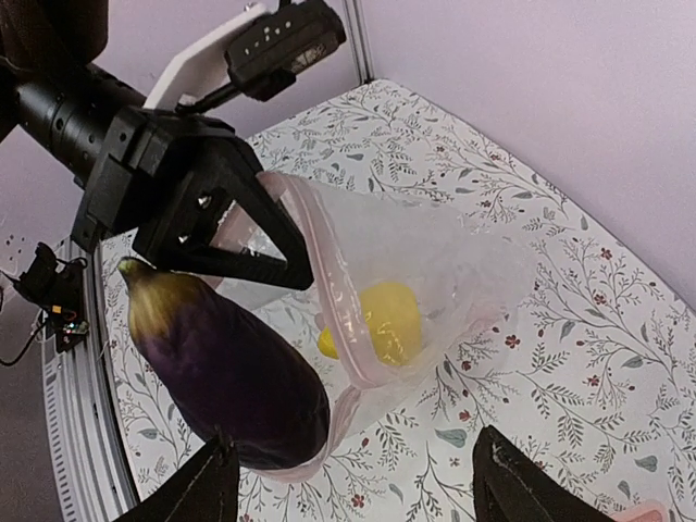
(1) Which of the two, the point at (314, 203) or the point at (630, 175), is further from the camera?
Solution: The farther one is the point at (630, 175).
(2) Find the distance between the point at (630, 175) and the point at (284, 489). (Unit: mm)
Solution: approx 551 millimetres
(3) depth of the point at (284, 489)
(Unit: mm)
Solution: It's about 328 millimetres away.
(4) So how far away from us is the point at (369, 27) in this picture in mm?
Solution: It's roughly 702 millimetres from the lens.
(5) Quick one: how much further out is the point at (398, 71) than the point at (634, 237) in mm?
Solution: by 305 millimetres
